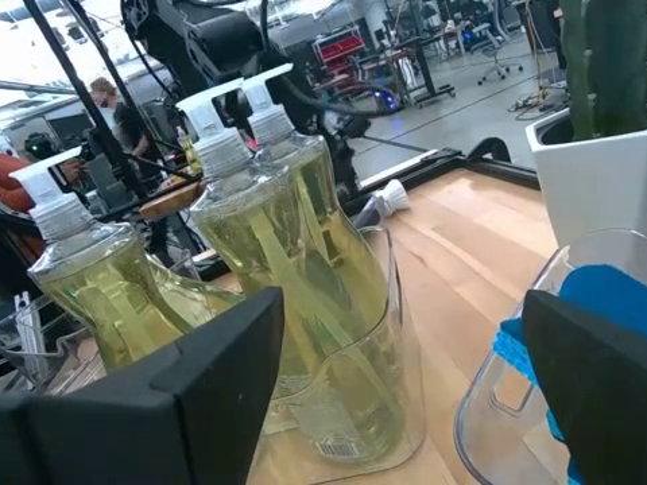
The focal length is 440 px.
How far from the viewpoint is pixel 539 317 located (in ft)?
0.310

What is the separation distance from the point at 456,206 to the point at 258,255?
0.371 m

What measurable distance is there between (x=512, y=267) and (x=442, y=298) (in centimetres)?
7.1

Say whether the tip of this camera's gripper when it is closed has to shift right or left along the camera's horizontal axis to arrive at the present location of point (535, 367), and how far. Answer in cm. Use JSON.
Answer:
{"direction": "right", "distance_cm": 2.8}

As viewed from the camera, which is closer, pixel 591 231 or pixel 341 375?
pixel 341 375

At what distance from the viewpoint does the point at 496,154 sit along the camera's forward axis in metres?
0.652

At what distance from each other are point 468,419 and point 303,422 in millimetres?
103

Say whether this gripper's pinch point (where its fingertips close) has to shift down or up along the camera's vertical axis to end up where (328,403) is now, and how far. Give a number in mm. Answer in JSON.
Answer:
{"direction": "down", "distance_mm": 75}

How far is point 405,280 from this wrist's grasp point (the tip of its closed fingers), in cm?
34.5

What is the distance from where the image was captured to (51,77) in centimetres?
363.3

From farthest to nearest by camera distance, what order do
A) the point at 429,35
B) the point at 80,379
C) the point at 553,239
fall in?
the point at 429,35 → the point at 80,379 → the point at 553,239

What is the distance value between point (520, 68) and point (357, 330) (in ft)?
15.619

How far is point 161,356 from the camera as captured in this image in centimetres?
7.3

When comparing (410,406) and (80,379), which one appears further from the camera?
(80,379)

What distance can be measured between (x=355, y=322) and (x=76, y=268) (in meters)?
0.161

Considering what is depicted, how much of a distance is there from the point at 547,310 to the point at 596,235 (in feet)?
0.866

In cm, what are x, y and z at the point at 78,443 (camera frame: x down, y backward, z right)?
(1.8, -4.2, -2.2)

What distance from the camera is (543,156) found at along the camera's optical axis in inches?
11.63

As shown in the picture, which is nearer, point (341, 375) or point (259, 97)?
point (341, 375)

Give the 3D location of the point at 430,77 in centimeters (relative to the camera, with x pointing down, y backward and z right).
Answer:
(-173.3, -452.5, 112.9)

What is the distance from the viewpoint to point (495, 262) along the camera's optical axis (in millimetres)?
408

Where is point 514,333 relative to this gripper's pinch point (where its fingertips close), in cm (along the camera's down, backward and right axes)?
(1.9, -6.8, 5.8)

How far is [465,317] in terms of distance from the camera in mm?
358

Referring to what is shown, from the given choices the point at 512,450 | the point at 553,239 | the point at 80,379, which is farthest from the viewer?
the point at 80,379

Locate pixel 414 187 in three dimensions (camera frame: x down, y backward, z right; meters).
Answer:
(-0.087, -0.692, 0.146)

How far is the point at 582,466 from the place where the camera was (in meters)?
0.079

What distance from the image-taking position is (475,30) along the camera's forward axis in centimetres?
439.4
